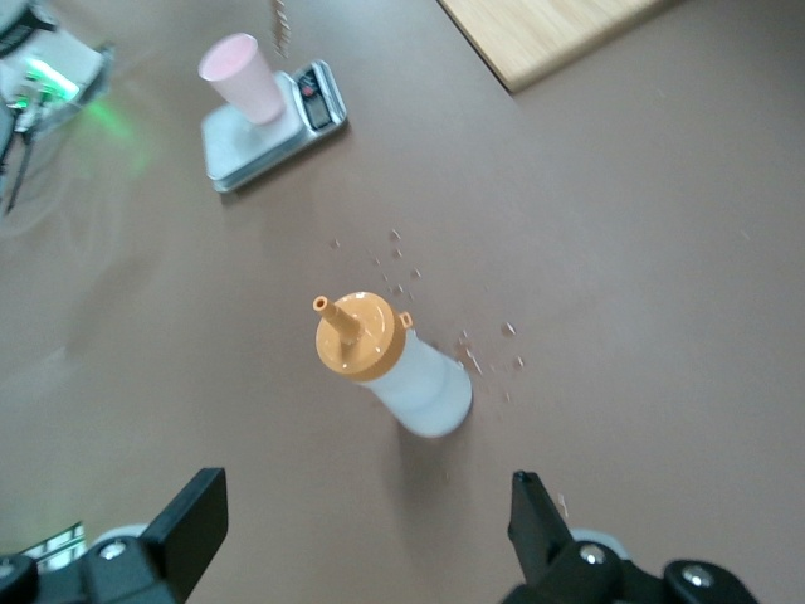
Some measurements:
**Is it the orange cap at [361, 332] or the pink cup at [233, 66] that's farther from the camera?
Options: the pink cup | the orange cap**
the pink cup

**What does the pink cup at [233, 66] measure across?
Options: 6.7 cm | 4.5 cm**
6.7 cm

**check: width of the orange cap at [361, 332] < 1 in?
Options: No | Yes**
No

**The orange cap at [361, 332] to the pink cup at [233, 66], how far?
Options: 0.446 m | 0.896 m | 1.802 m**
0.446 m

